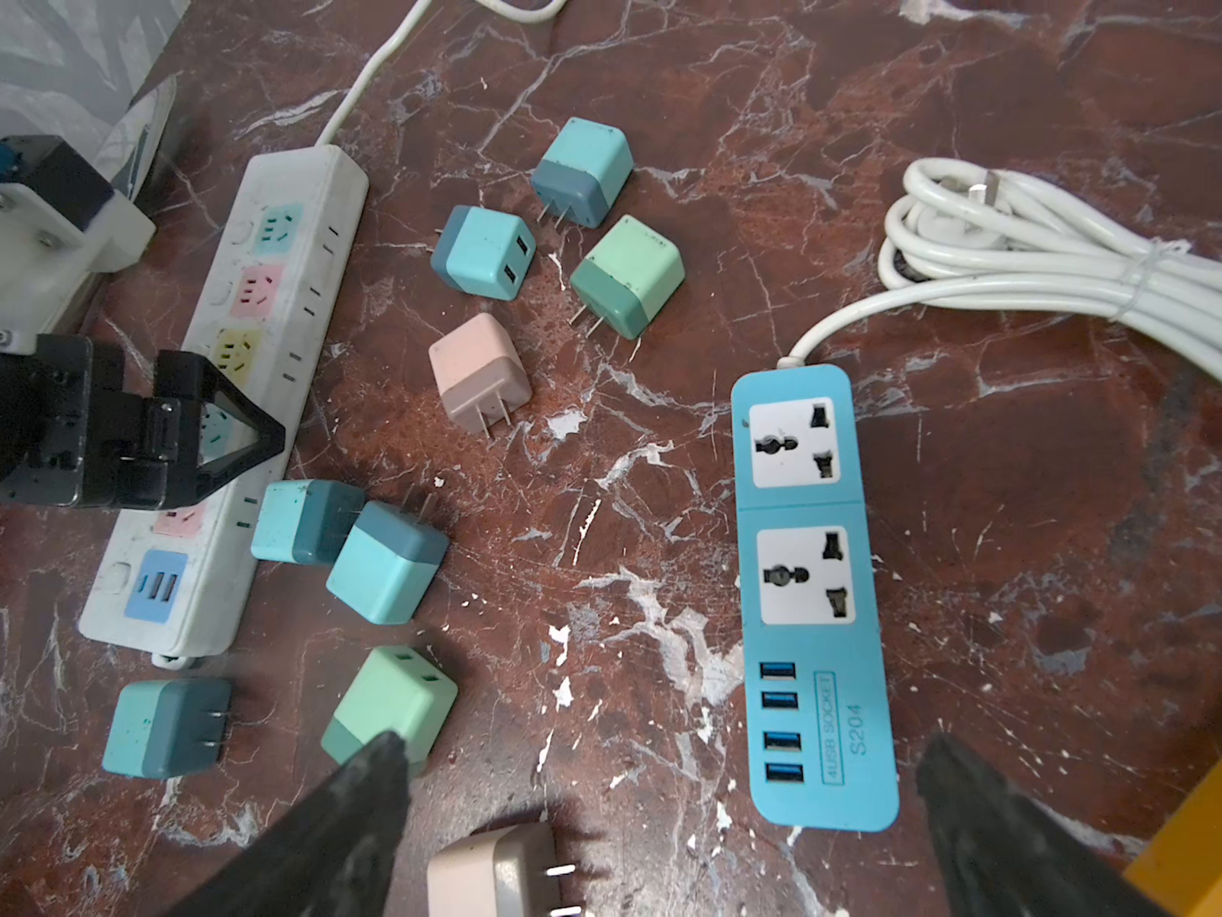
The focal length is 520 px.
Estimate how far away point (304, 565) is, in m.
0.294
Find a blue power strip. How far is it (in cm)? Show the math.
Location: (813, 604)
Edges: (742, 607), (874, 595)
Span in pixels = sqrt((874 - 742)^2 + (607 - 595)^2) = 133 px
Physical span ≈ 4.8 cm
Depth = focal length * physical span / span in pixels = 520 * 4.8 / 133 = 18.8 cm
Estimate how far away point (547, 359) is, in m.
0.290
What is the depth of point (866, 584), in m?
0.190
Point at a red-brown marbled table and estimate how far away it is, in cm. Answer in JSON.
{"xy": [1055, 556], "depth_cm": 20.4}
